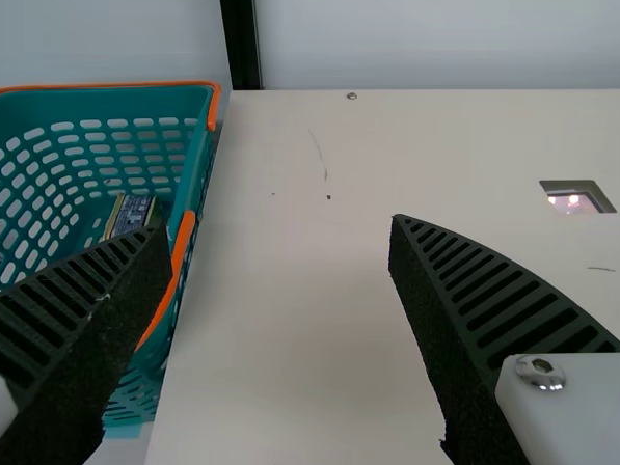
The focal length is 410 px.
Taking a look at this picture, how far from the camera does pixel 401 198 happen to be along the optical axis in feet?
1.440

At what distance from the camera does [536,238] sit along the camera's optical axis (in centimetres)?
40.3

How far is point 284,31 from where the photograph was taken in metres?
0.556

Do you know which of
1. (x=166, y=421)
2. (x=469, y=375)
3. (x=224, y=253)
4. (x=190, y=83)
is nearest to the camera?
(x=469, y=375)

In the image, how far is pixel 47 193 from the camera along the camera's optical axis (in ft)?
1.750

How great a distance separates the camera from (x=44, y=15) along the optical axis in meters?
0.536

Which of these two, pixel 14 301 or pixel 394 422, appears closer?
pixel 14 301

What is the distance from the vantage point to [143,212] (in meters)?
0.541

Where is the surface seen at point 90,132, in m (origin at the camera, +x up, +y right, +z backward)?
(0.135, -0.296, -0.541)

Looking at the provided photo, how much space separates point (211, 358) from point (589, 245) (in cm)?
37.2

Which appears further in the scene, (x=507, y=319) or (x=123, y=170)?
(x=123, y=170)

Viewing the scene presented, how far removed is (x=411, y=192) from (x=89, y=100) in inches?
16.58

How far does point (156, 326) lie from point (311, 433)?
0.135m

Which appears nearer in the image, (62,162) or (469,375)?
(469,375)

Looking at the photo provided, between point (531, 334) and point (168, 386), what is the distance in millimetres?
289

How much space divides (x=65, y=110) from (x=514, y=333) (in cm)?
59.4

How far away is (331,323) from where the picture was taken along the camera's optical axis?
1.130 ft

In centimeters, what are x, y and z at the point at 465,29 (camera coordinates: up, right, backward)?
(28.4, 21.7, -55.9)

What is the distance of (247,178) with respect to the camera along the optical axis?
1.509 feet

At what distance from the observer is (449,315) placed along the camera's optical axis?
90 millimetres

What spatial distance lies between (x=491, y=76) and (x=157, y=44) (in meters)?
0.496

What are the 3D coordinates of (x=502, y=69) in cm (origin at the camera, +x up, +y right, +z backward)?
(24.6, 28.8, -60.2)

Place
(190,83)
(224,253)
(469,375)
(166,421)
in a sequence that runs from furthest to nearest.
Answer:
(190,83) → (224,253) → (166,421) → (469,375)
